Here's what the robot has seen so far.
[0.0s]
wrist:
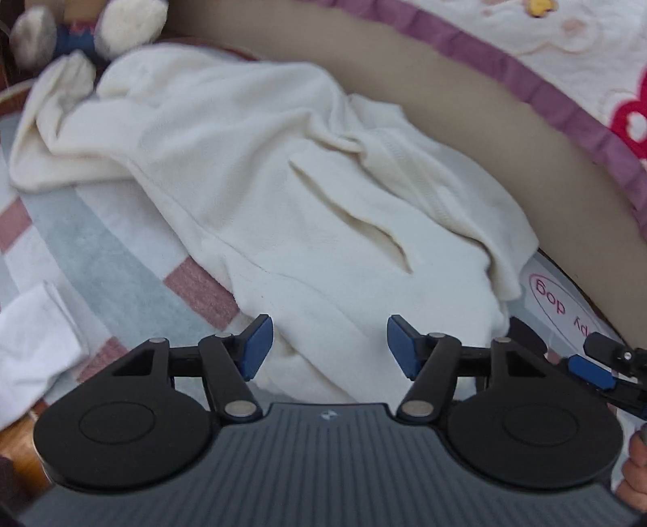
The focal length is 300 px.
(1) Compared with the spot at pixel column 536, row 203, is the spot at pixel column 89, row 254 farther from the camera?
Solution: no
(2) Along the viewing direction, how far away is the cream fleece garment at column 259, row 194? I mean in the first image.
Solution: 25.7 cm
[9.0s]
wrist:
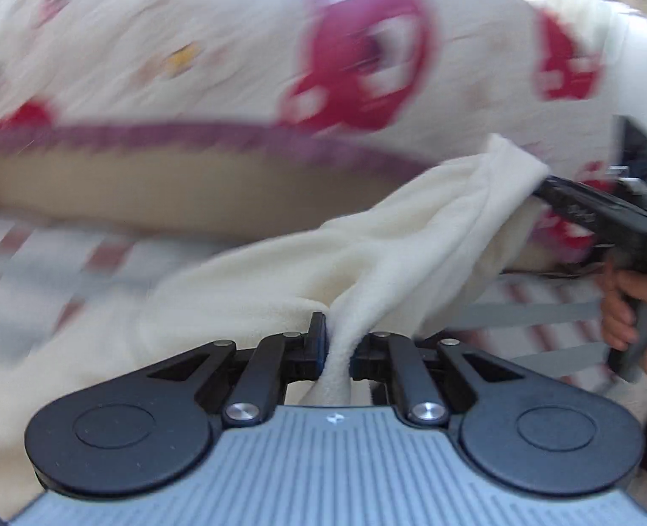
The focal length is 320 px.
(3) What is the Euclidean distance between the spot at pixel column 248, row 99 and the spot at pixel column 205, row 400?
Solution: 38.3 cm
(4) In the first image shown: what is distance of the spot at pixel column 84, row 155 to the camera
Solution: 23.0 cm
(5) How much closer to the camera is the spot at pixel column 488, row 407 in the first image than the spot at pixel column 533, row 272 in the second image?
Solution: 65.9 cm
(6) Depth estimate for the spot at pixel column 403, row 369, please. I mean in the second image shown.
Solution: 8.2 cm
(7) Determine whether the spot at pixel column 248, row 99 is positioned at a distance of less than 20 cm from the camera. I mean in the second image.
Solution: no
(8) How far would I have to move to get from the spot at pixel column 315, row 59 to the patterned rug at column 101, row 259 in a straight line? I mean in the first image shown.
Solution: 40.6 cm
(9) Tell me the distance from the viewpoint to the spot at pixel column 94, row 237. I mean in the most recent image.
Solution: 45.9 cm
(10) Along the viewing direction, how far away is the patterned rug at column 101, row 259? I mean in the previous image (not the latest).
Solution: 22.1 cm
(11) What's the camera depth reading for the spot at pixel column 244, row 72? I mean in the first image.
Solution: 30.0 cm
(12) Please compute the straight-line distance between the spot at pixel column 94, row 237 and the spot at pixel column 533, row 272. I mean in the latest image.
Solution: 100.3 cm
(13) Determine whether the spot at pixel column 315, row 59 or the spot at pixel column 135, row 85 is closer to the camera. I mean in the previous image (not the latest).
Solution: the spot at pixel column 135, row 85
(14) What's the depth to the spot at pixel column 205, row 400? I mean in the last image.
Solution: 7.2 cm
